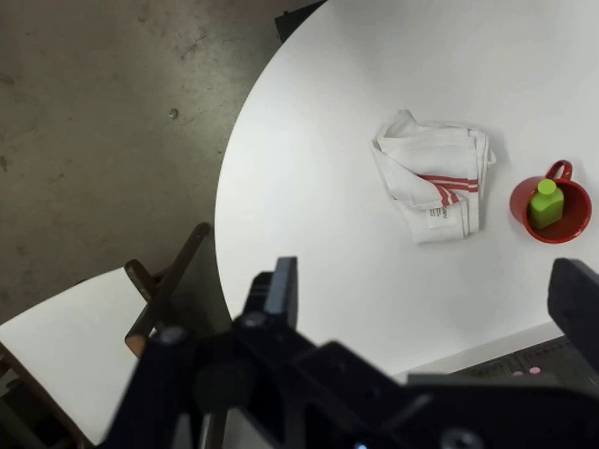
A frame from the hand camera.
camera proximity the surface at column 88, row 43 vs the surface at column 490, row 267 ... The surface at column 490, row 267
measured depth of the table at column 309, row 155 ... 72 cm
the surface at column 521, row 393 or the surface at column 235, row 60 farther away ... The surface at column 235, row 60
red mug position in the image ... column 581, row 215
